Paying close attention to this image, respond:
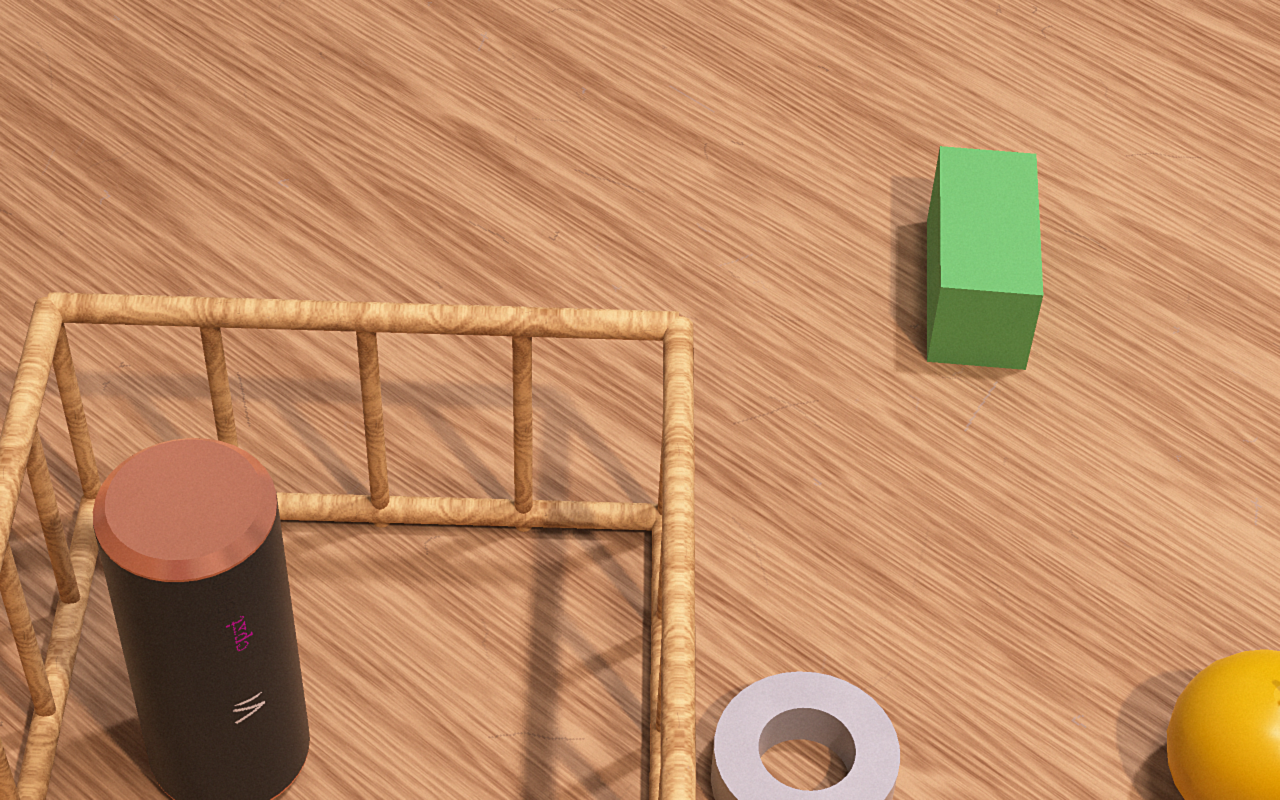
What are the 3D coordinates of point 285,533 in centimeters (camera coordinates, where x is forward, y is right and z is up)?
(82.5, -12.8, -4.8)

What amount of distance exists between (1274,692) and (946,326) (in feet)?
0.694

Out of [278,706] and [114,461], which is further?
[114,461]

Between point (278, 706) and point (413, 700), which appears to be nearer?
point (278, 706)

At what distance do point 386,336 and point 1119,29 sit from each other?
372mm

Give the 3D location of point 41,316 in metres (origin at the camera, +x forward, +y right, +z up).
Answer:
(0.739, -0.193, 0.027)

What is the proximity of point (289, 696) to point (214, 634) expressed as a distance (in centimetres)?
5.8

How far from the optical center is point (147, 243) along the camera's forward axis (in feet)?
3.019

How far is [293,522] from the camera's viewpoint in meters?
0.829

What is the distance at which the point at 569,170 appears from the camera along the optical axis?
95.7 cm

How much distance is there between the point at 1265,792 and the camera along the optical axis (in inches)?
28.13

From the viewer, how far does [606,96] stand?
3.242ft

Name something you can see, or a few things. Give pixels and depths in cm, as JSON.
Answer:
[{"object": "block", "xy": [983, 258], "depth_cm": 87.1}]

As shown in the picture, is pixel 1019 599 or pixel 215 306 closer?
pixel 215 306

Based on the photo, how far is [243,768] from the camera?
72.6 cm

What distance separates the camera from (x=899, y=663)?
0.796 metres

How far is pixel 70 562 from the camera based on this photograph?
2.541ft

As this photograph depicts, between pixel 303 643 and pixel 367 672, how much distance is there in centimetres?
2.6
